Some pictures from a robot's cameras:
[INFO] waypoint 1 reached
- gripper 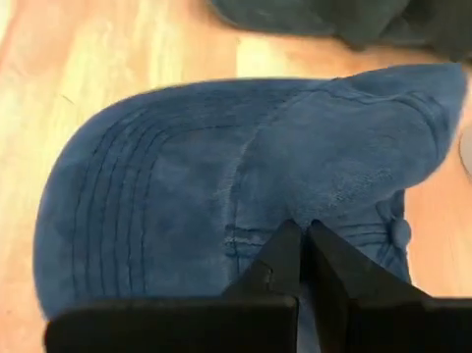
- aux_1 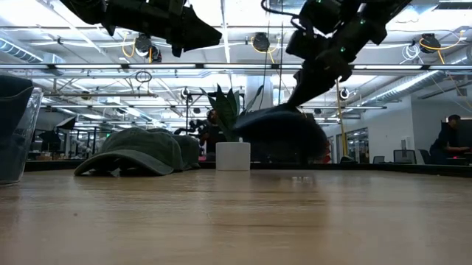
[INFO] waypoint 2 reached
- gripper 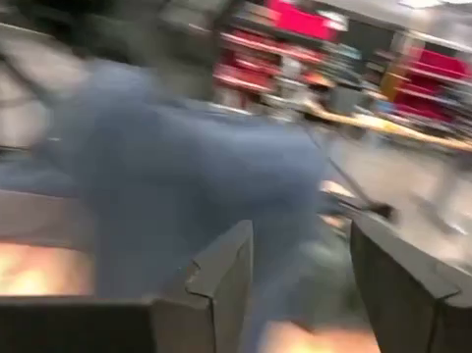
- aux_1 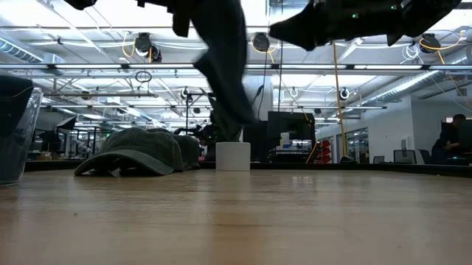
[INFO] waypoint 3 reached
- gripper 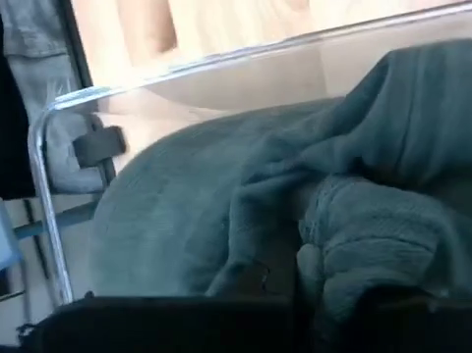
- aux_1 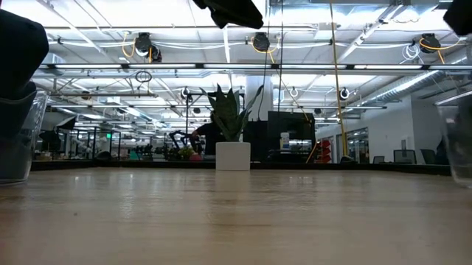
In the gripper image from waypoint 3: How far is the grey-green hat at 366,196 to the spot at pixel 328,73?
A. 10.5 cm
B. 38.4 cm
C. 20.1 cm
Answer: A
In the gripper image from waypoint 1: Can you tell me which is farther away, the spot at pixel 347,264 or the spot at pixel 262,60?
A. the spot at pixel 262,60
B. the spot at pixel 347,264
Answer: A
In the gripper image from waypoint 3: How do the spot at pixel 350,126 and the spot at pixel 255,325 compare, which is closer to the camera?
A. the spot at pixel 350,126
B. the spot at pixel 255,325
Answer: B
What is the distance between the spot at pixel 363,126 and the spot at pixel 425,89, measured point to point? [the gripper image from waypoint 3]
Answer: 2.1 cm
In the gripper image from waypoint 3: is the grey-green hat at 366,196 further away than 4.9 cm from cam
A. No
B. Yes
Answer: B
